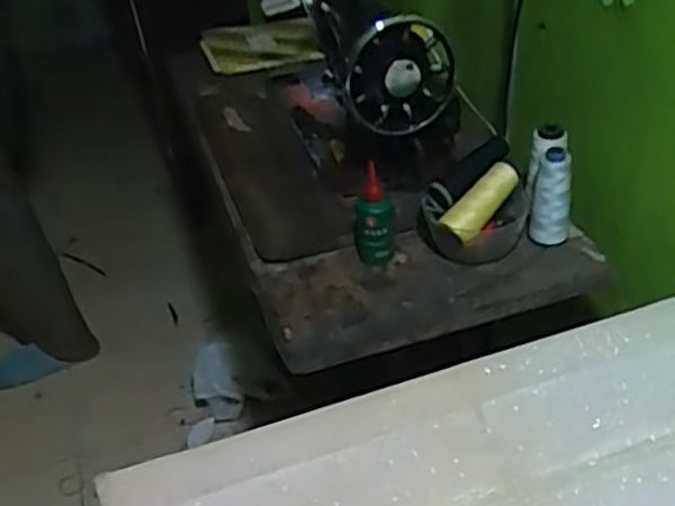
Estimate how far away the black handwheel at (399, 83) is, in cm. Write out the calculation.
Endpoints: (399, 14), (399, 137)
Real span ≈ 13.7 cm
Span in pixels = 137 - 14 = 123 px
Focal length ≈ 790 px
Depth = focal length × real span / span in pixels = 790 × 13.7 / 123 = 88.0 cm
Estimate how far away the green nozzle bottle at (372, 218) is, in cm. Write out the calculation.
Endpoints: (372, 159), (372, 265)
Real span ≈ 12.0 cm
Span in pixels = 265 - 159 = 106 px
Depth = focal length × real span / span in pixels = 790 × 12.0 / 106 = 89.4 cm
